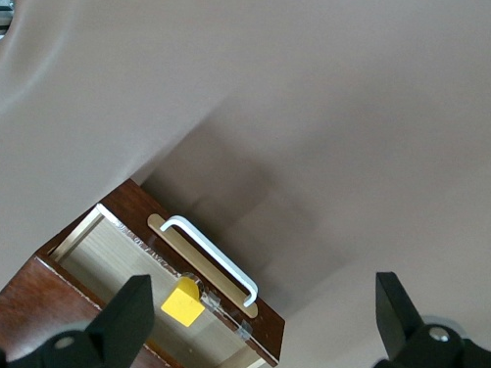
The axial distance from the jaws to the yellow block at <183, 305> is 13.2 in.
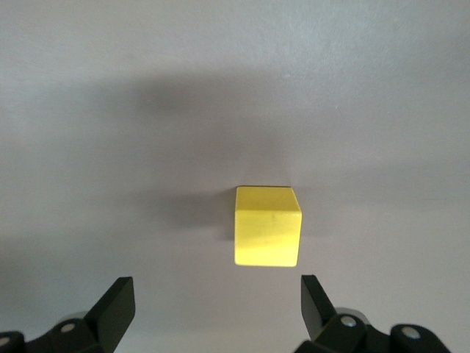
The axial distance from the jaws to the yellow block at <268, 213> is 1.8 in.
